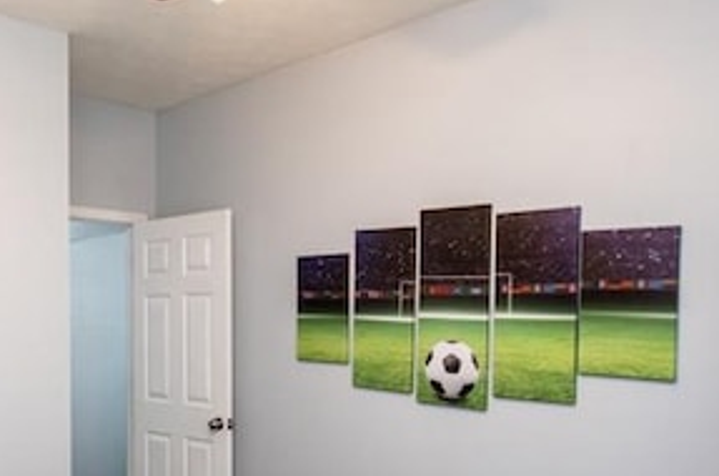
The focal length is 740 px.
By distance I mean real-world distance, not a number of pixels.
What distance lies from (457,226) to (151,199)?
194cm

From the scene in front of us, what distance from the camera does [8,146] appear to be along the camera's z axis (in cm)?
286

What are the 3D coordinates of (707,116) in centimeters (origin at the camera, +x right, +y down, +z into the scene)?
(102, -35, 262)

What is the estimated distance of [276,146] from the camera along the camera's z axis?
3.68 metres

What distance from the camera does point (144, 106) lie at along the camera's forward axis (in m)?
4.13

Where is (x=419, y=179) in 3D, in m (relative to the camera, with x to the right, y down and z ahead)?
(0.21, -0.23, 3.20)

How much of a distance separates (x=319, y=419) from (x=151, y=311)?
1.20 metres

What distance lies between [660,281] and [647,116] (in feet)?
1.77

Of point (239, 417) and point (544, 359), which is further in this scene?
point (239, 417)

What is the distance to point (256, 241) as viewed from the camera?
3.73 meters

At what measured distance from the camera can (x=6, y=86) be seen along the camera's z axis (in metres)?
2.87

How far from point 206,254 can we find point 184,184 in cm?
56

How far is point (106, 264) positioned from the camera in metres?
5.71

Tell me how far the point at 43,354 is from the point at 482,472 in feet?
5.99

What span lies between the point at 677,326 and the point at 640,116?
69cm

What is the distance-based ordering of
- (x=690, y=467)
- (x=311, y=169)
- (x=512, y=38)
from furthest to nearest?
(x=311, y=169)
(x=512, y=38)
(x=690, y=467)

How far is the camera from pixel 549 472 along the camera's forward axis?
2764 millimetres

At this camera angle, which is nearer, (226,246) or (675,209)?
(675,209)

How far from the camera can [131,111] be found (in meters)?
4.13

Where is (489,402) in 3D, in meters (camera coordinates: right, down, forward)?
(0.47, 0.63, 2.91)

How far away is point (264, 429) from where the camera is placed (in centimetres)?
358

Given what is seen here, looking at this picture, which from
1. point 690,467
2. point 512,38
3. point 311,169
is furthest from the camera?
point 311,169

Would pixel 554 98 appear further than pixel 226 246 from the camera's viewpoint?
No
